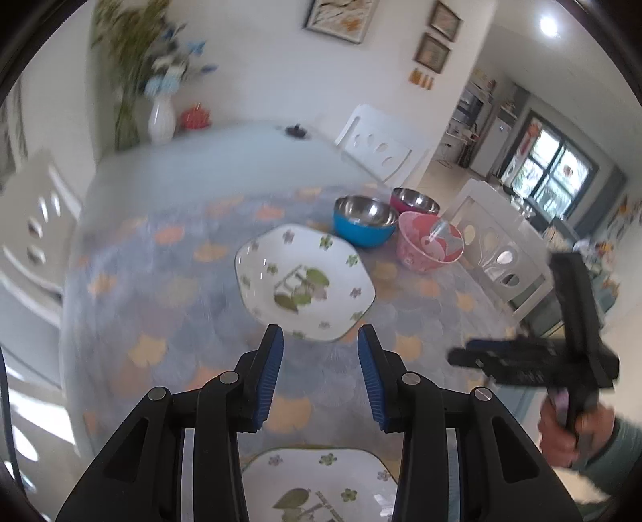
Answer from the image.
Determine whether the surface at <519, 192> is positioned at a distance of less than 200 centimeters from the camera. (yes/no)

no

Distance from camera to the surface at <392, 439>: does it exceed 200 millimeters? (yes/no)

yes

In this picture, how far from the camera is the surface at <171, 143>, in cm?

58.8 centimeters or so.

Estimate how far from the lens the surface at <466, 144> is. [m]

It's about 3.774 meters away.

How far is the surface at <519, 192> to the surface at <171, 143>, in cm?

543.1 centimeters

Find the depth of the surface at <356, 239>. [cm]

41.5 centimeters, roughly.

